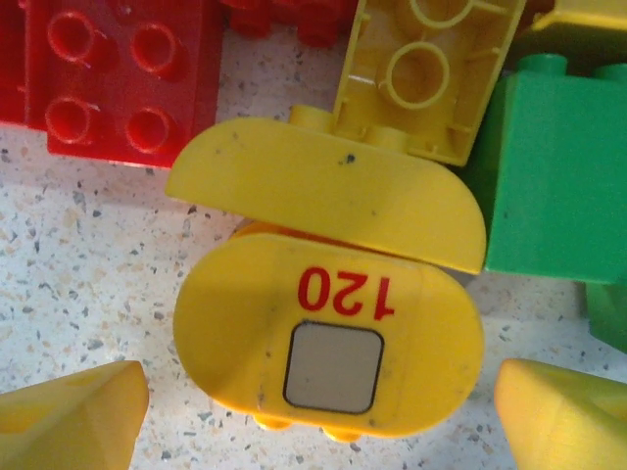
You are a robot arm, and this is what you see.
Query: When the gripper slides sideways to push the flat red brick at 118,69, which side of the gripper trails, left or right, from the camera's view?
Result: right
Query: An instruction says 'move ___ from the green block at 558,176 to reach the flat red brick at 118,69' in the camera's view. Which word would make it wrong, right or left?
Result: right
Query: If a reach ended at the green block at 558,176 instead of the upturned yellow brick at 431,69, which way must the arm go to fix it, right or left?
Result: left
